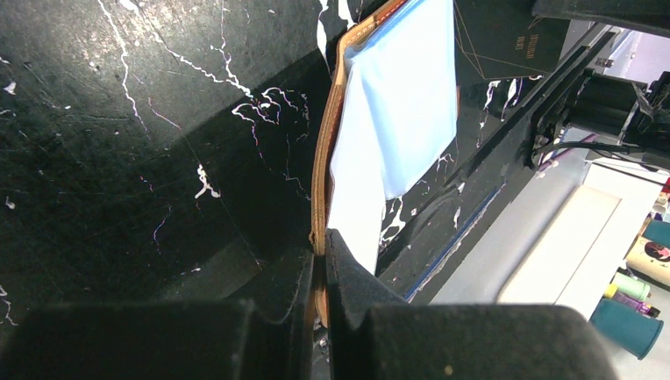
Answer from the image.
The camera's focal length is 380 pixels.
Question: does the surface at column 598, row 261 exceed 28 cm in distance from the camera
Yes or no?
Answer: Yes

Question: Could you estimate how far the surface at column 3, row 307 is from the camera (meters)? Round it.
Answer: That's 0.10 m.

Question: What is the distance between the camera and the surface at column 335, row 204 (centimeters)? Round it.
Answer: Roughly 15 cm.

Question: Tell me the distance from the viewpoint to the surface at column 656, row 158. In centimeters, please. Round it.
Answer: That's 36 cm.

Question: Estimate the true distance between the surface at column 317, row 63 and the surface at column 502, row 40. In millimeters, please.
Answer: Approximately 106 mm.

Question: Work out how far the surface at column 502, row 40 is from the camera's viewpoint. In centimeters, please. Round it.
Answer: I'd say 19 cm.

